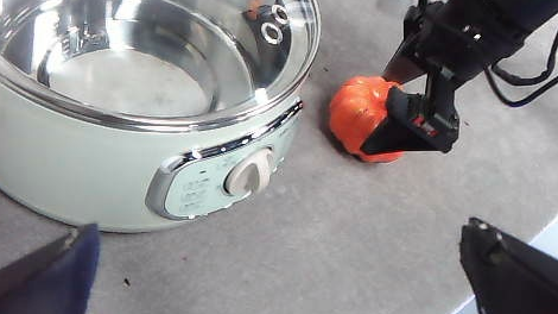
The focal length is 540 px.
(1) From the camera's view, can you rule out the knob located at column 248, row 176 being to the left of the pumpkin?
[a] yes [b] no
Solution: [b]
(2) Suppose a coordinate system puts the knob at a higher x than the pumpkin. Toward which image side, right or left, does x increase?
[a] left [b] right
Solution: [a]
(3) If I push the pot located at column 125, row 33 from its right side, will it move toward the centre or away from the centre of the photo?
[a] away from the centre [b] toward the centre
Solution: [a]
(4) Suppose the image is rotated 180 degrees. Which of the pumpkin or the knob would end up nearer the bottom edge?
[a] the knob [b] the pumpkin
Solution: [b]
